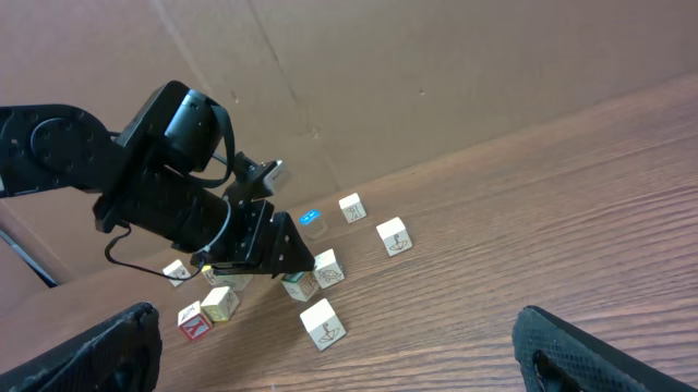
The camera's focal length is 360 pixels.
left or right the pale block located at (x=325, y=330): left
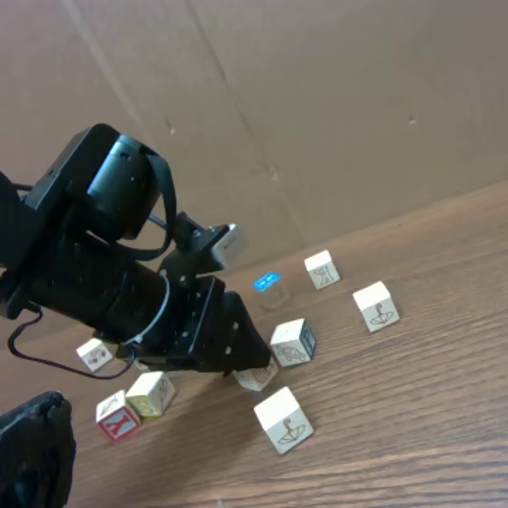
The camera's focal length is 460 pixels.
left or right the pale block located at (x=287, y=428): left
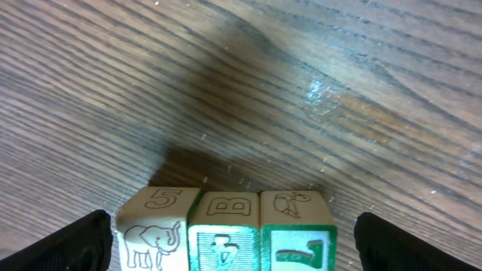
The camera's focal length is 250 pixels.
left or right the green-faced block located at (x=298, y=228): right
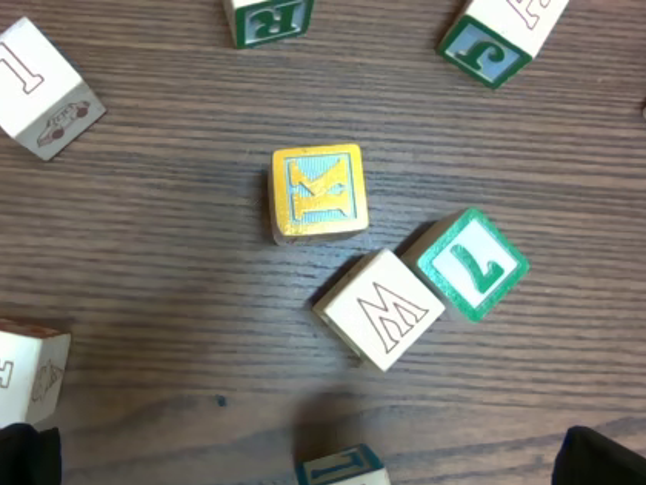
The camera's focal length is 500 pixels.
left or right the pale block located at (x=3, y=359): left
